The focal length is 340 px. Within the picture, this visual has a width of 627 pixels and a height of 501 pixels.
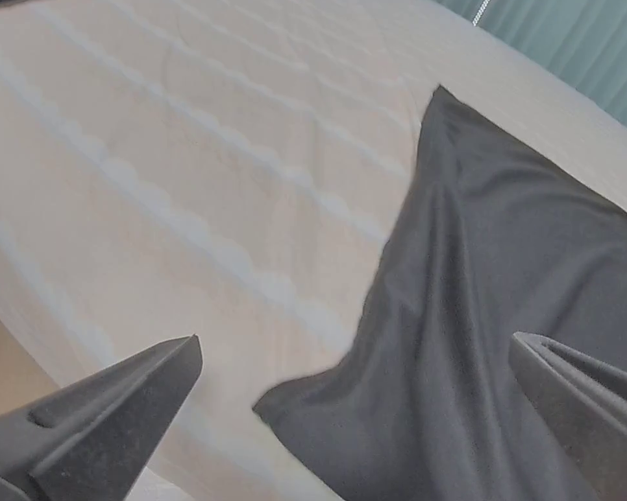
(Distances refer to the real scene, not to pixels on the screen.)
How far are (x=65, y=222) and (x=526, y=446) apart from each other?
27.6cm

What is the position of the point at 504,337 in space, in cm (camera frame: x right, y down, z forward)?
(11.8, 6.0, 19.3)

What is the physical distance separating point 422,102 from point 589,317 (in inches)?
11.59

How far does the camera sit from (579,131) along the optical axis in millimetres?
559

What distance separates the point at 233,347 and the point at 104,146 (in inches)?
5.84

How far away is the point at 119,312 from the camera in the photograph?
6.04 inches

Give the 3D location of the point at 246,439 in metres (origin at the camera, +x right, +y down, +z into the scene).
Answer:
(-0.030, 0.084, 0.143)

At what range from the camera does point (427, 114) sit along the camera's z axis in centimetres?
33.6

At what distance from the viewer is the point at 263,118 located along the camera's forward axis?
25.4 centimetres

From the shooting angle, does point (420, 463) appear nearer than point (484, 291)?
Yes

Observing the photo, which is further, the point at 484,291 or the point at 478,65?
the point at 478,65

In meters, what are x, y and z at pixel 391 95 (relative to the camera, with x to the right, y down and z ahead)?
(0.088, -0.176, 0.348)

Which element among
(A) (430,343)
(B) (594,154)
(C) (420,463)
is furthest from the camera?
(B) (594,154)

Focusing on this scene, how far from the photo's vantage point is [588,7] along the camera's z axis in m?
0.90

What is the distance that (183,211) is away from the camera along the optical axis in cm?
18.6

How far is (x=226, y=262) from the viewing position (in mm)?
179

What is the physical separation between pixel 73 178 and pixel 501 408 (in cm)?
27.5

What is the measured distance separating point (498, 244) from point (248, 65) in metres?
0.29

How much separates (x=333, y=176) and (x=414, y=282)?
97mm

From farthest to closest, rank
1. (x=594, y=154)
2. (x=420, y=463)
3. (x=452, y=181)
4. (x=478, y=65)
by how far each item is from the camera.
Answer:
(x=478, y=65), (x=594, y=154), (x=452, y=181), (x=420, y=463)

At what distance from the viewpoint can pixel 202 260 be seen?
0.17 m

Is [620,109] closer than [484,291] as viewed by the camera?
No

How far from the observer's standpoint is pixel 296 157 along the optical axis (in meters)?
0.24
